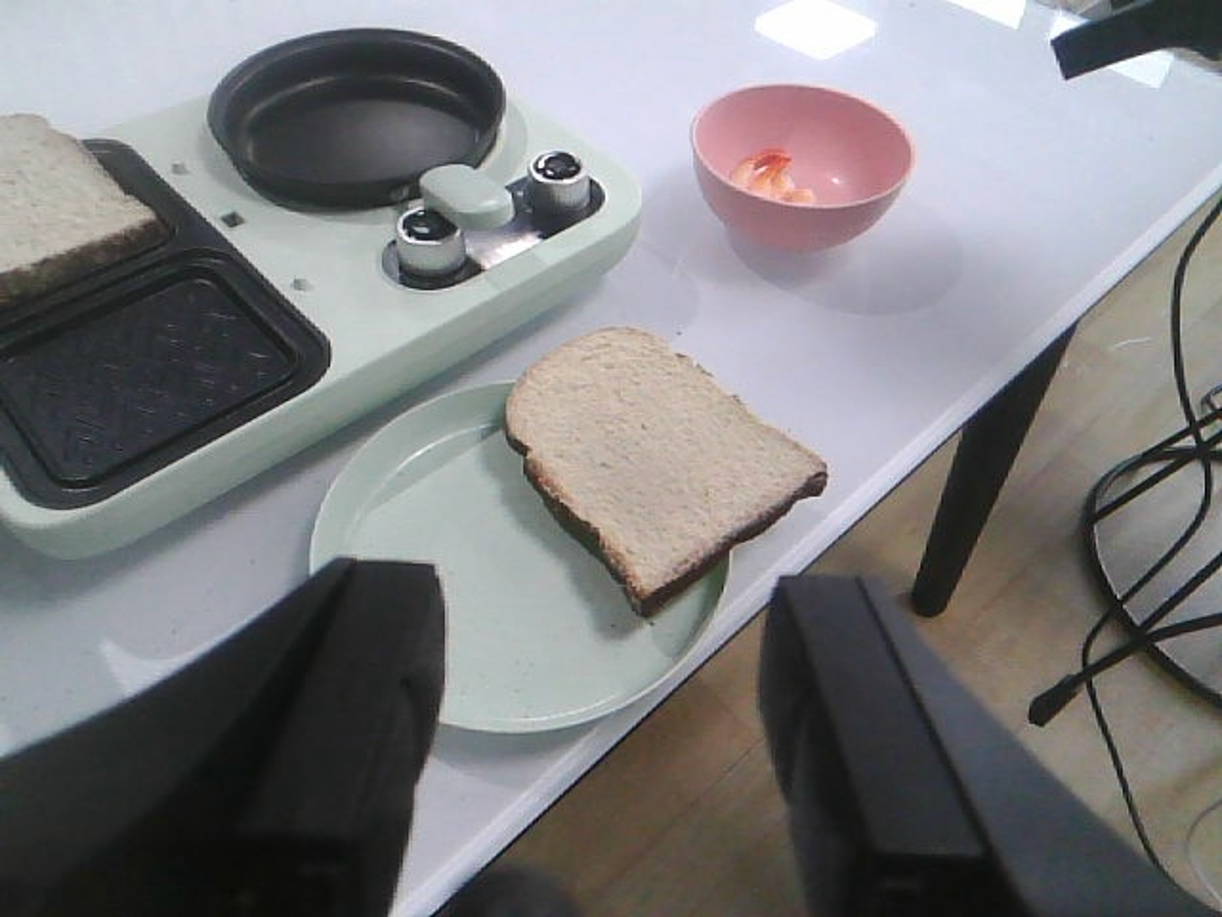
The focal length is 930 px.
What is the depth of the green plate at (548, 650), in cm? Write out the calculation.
Physical span ≈ 17.6 cm
Edges: (354, 454), (646, 692)
Apparent span = √((646 − 354)² + (692 − 454)²) = 377 px
Depth = focal length × physical span / apparent span = 930 × 17.6 / 377 = 43.4 cm
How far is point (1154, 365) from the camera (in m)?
1.645
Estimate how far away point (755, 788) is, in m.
1.154
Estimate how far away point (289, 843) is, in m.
0.073
